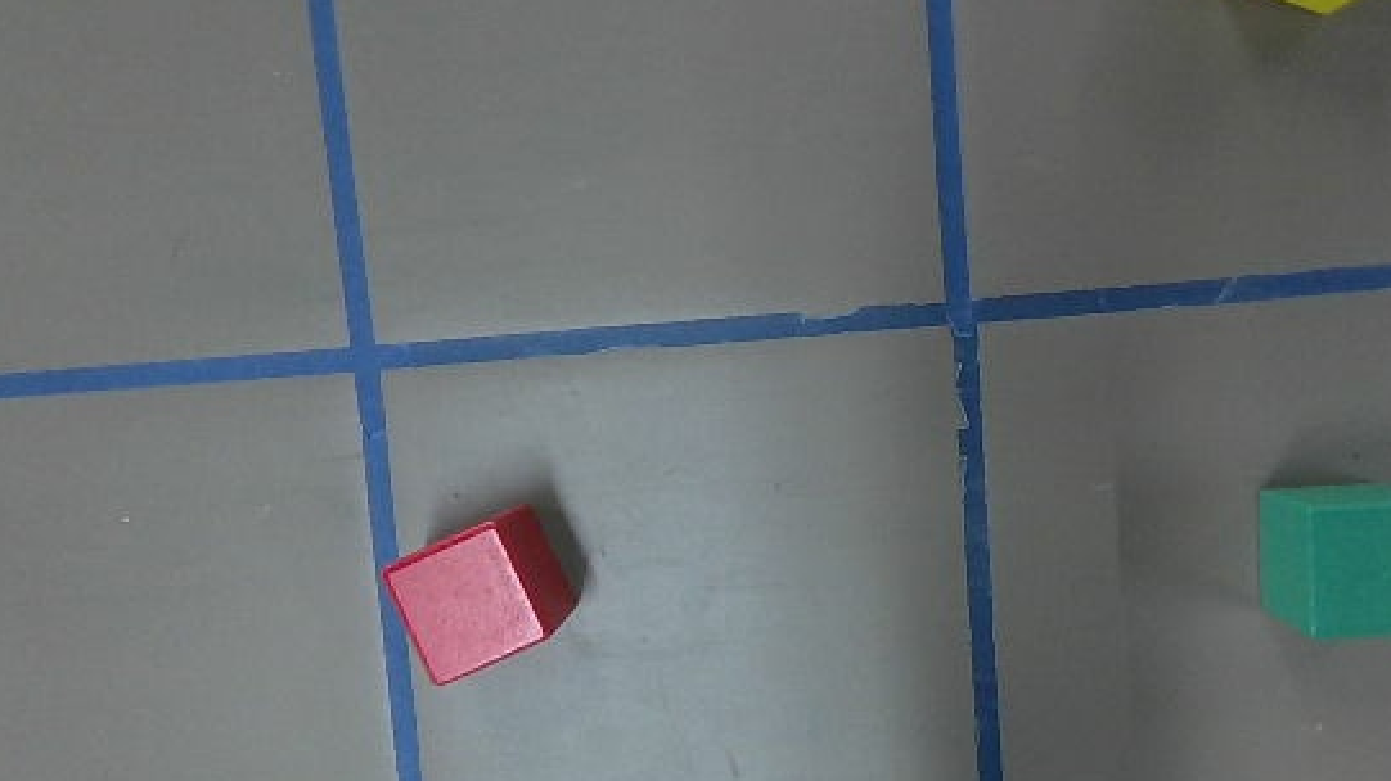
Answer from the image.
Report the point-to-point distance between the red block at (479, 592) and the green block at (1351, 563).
About 31.6 centimetres, straight-line.
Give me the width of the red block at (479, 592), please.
It measures about 6.5 centimetres.
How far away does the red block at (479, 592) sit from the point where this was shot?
Close to 44.0 centimetres.
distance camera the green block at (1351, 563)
42.7 centimetres or so.
